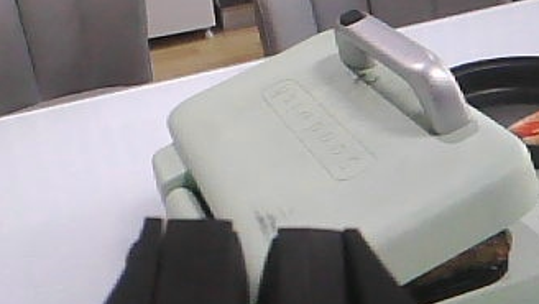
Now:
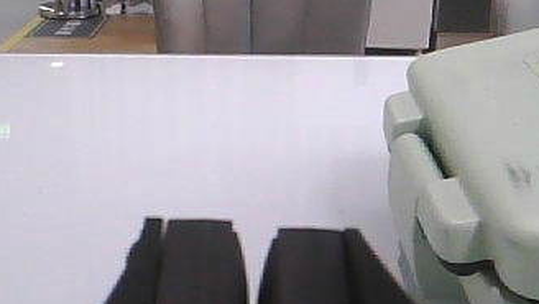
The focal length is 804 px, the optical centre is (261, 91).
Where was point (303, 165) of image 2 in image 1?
[94, 223]
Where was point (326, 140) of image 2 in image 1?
[113, 190]
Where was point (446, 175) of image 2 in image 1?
hidden
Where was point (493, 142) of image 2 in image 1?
[244, 190]
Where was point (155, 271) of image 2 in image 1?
on the gripper
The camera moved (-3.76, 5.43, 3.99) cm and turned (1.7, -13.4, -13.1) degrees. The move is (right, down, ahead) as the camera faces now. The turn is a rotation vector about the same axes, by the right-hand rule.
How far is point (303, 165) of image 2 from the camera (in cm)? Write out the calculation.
In image 1: (94, 223)
Lens distortion: small
Without the rotation = (94, 223) rotated by (-1.7, 13.4, 13.1) degrees = (255, 225)
Disparity in y = 225 − 165 = 60 px
Pixels from centre = 225 − 91 = 134 px
Depth = (focal length × move down − pixels from centre × move ahead) ÷ disparity = (804 × 5.43 − 134 × 3.99) ÷ 60 = (4365.72 − 534.66) ÷ 60 = 3831.06 ÷ 60 = 63.9 cm
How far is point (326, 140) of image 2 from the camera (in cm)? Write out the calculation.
In image 1: (113, 190)
Lens distortion: small
Without the rotation = (113, 190) rotated by (-1.7, 13.4, 13.1) degrees = (280, 198)
Disparity in y = 198 − 140 = 58 px
Pixels from centre = 198 − 91 = 107 px
Depth = (focal length × move down − pixels from centre × move ahead) ÷ disparity = (804 × 5.43 − 107 × 3.99) ÷ 58 = (4365.72 − 426.93) ÷ 58 = 3938.79 ÷ 58 = 67.9 cm
